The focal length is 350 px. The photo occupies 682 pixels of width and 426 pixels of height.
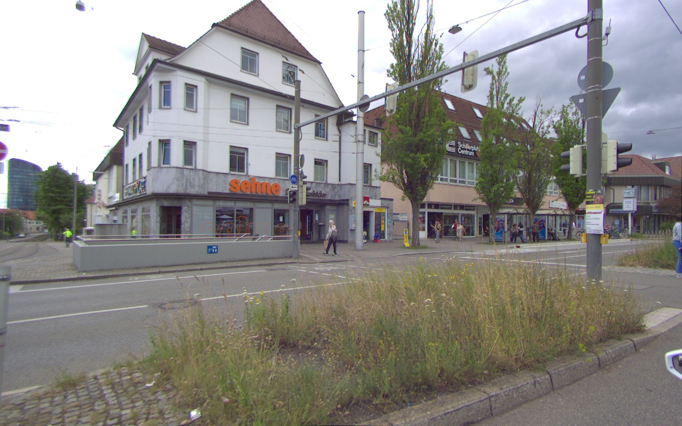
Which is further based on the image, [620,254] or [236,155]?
[236,155]

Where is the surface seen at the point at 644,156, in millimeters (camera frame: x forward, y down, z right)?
(57473, -9381, 49382)

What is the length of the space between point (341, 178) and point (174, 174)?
37.1 ft

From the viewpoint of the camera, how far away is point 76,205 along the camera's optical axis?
76.2m

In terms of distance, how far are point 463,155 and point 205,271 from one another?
27066 millimetres

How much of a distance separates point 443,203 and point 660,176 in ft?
138

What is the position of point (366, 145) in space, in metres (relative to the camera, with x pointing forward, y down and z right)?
(25.98, -5.01, 1.70)

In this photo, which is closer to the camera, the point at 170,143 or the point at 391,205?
the point at 170,143

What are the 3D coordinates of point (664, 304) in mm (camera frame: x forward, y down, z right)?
(5859, 1436, 5376)

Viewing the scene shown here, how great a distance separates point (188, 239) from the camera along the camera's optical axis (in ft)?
53.3

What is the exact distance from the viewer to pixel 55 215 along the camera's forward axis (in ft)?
243

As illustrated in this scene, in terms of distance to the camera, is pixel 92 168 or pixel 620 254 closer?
pixel 620 254

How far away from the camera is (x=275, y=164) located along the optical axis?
23.0m

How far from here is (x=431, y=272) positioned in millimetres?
4463

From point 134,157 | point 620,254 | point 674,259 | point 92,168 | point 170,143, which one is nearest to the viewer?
point 674,259

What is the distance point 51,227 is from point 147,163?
3026 inches

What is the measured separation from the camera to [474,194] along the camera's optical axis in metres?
33.1

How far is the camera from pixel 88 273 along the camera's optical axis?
34.3 feet

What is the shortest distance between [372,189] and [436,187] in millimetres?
7041

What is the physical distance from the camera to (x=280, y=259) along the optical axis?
14281 mm

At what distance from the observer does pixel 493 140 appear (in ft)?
87.5

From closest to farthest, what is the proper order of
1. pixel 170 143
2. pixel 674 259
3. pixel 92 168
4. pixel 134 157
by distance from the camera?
pixel 674 259 → pixel 170 143 → pixel 134 157 → pixel 92 168

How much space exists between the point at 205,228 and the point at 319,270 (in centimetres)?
1101
